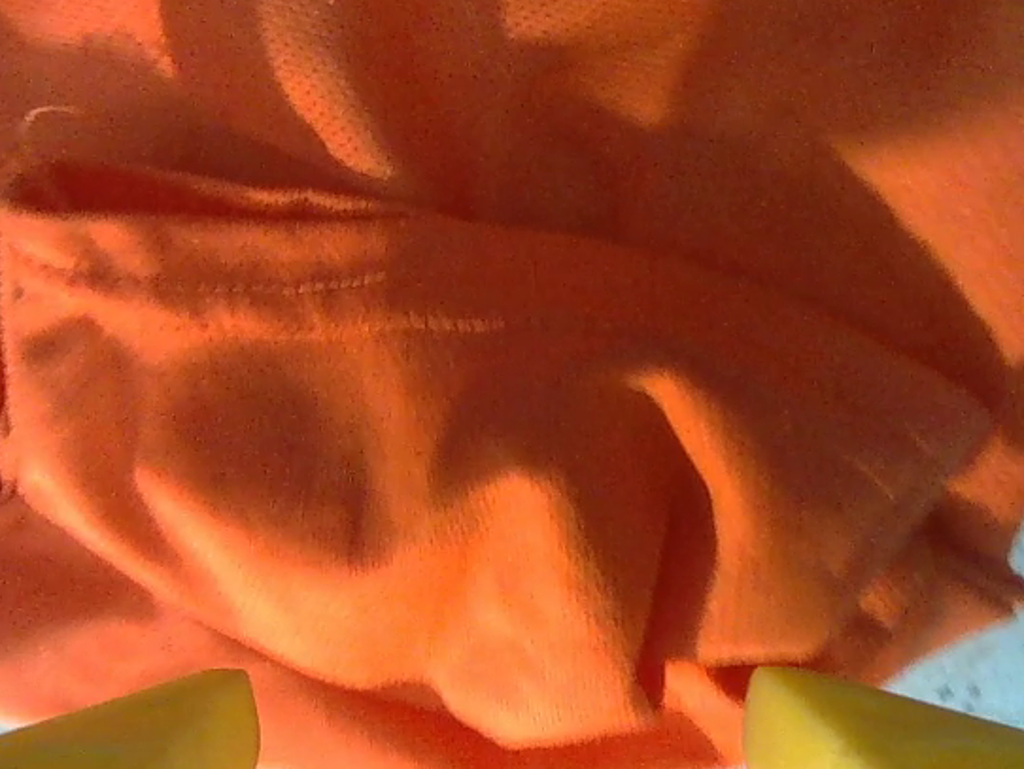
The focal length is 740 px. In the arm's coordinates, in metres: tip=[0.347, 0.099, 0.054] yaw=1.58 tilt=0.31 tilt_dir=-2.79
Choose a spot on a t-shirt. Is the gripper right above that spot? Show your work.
T-shirt: at (505, 539)
Where the gripper would land: (511, 645)
Error right in the picture ≈ -0.001 m
Error up in the picture ≈ 0.017 m
Picture right, in the arm's axes = (cos(yaw), sin(yaw)) = (cos(1.58), sin(1.58)) = (-0.009, 1.000)
Picture up, in the arm's axes = (-sin(yaw), cos(yaw)) = (-1.000, -0.009)
Move = error right × picture right + error up × picture up = -0.001 × (-0.009, 1.000) + 0.017 × (-1.000, -0.009) = (-0.017, -0.001) m
Goal = tip + move = (0.347, 0.099) + (-0.017, -0.001) = (0.330, 0.098) m
Length of the move = √((-0.017)² + (-0.001)²) = 0.017 m
Lined up (within 0.02 m)? 0.017 < 0.02, so yes
